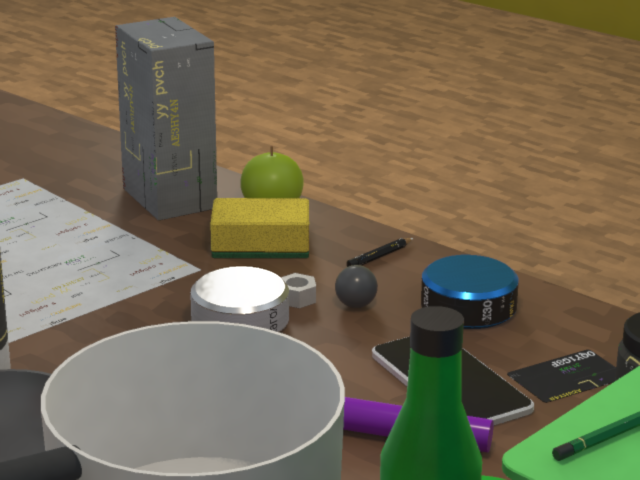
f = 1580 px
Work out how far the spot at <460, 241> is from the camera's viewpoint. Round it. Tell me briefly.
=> Maybe 3.0 meters.
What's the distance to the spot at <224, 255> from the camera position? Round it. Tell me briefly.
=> 1.5 meters.
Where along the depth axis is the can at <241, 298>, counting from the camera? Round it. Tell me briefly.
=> Approximately 1.3 meters.
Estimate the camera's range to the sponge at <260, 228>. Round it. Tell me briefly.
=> 1.5 meters from the camera.
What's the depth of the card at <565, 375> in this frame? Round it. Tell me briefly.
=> Around 1.3 meters.
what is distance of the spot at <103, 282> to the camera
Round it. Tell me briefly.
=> 1.4 meters or so.
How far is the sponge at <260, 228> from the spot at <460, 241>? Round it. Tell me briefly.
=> 1.6 meters
